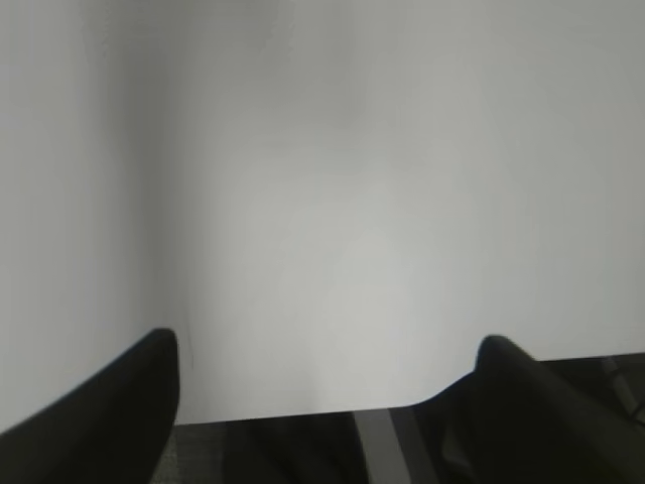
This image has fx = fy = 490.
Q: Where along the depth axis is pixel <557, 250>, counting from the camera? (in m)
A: The camera is 0.300 metres from pixel <557, 250>.
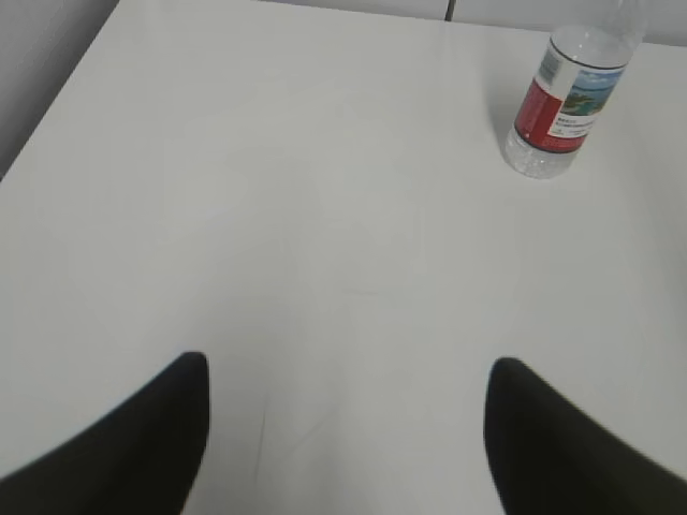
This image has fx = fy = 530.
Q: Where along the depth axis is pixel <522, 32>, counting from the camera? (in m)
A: The camera is 0.666 metres from pixel <522, 32>.
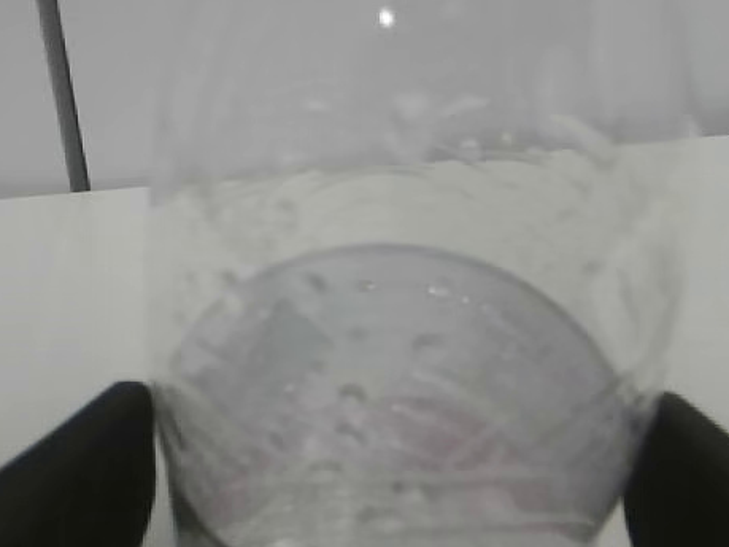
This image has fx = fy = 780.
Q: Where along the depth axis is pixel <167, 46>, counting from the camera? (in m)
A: The camera is 0.333 metres from pixel <167, 46>.
